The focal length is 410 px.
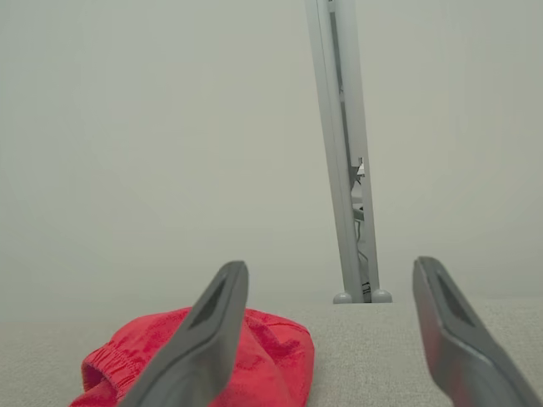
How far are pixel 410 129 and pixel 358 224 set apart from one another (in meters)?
0.198

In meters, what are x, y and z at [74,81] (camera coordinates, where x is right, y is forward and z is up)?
(-0.363, 0.832, 0.226)

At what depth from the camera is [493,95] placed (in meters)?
0.631

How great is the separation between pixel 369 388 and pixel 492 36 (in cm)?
56.7

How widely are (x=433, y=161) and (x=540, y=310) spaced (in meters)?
0.343

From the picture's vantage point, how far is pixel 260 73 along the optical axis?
2.404 ft

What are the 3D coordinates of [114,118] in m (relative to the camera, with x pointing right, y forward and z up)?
(-0.293, 0.833, 0.158)

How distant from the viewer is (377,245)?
0.762 m

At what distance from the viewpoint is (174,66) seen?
0.771 meters

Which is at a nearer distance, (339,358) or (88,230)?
(339,358)

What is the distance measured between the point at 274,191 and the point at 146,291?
38.0 cm

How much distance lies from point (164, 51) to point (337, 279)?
1.710 feet

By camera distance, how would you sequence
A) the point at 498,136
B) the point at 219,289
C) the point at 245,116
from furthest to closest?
the point at 245,116 > the point at 498,136 > the point at 219,289

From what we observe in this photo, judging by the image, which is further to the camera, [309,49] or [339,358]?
[309,49]

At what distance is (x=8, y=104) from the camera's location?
0.886m

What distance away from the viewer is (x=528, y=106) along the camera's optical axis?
24.35 inches

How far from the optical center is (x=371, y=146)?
716 mm

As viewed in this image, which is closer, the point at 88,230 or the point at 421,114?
the point at 421,114

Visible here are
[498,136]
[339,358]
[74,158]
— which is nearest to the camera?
[339,358]

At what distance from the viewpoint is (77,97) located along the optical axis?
841mm

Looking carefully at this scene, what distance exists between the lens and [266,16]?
704 mm

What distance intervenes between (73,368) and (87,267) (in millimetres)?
542

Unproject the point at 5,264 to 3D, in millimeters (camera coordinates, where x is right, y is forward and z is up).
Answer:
(-612, 1019, -144)
